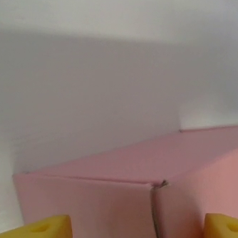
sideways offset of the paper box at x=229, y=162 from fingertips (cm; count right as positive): 4
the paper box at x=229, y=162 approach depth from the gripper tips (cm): 2
